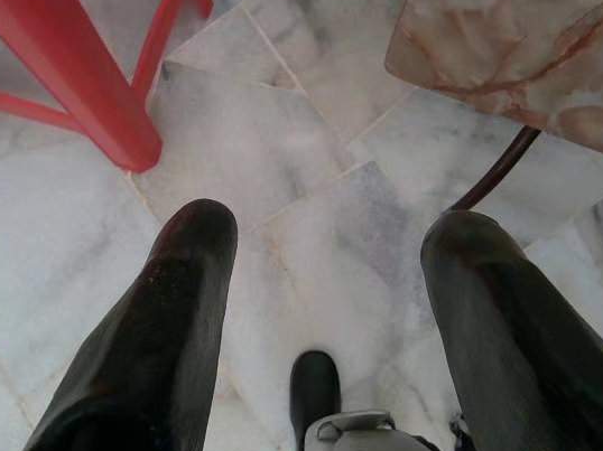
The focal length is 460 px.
Prompt: the spot at pixel column 464, row 205 or the spot at pixel column 230, row 47 nearer to camera
A: the spot at pixel column 464, row 205
B: the spot at pixel column 230, row 47
Response: A

Prompt: From this vantage point, how far off is the spot at pixel column 481, row 236?
A: 123 mm
B: 86 mm
Response: B

Prompt: Need depth of the spot at pixel column 74, row 262 from the camera.
A: 447 mm
B: 661 mm
Response: B

